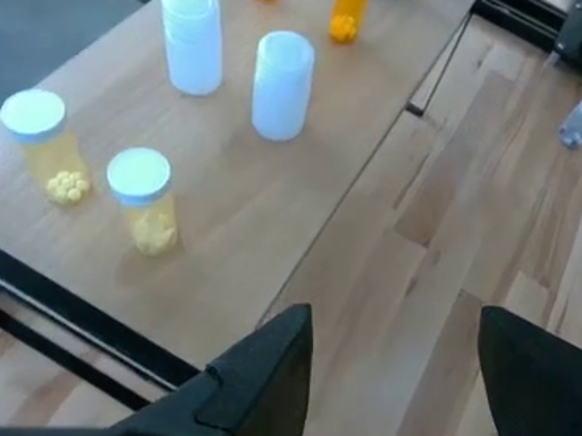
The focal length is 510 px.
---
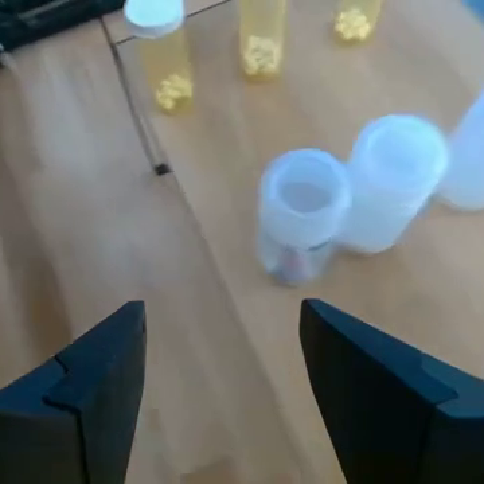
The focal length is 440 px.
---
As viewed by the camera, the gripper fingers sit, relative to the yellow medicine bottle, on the right.
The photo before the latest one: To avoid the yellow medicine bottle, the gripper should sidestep right.
